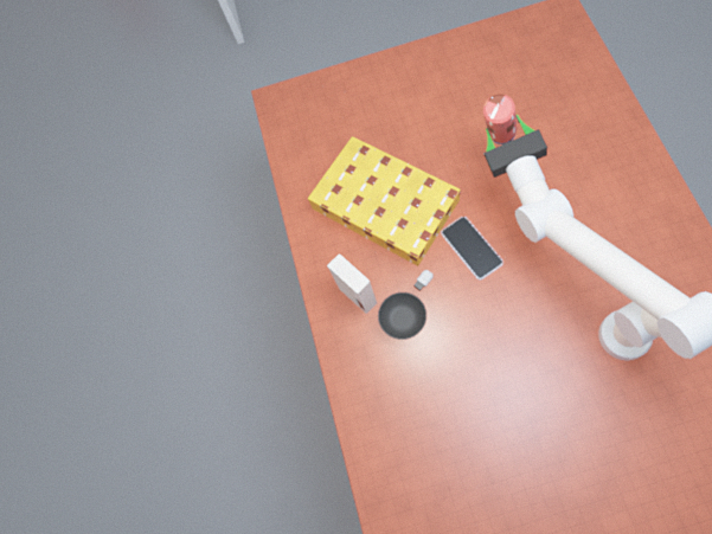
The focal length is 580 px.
(1) what is distance of the phone at x=472, y=248 to the camera
No need to be exact.
Solution: 1.4 m.
(2) what is distance of the box at x=352, y=283 to the camera
No need to be exact.
Solution: 1.2 m.
(3) what is distance of the spot at x=338, y=310 to the camera
No need to be exact.
Solution: 1.4 m.
(4) what is distance of the spot at x=0, y=308 to the camera
No need to be exact.
Solution: 2.4 m.
(5) what is distance of the jar at x=500, y=118 to the camera
No need to be exact.
Solution: 1.2 m.
